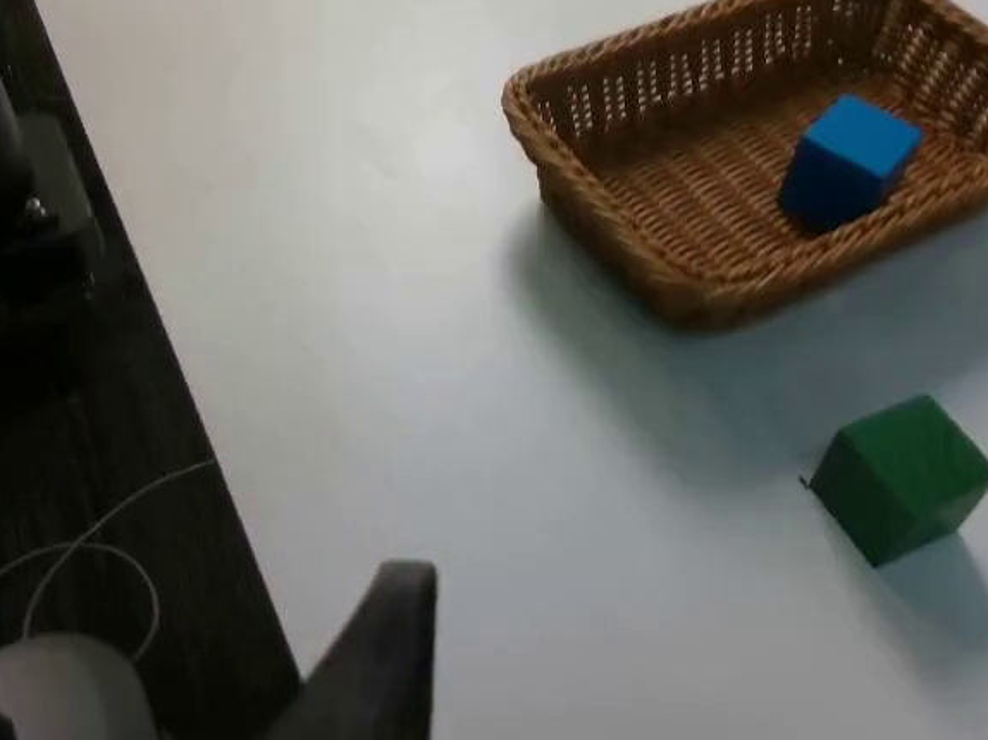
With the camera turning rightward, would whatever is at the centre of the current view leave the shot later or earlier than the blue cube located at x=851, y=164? earlier
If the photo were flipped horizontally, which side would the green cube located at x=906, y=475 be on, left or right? left
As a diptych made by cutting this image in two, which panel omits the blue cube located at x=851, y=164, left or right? left
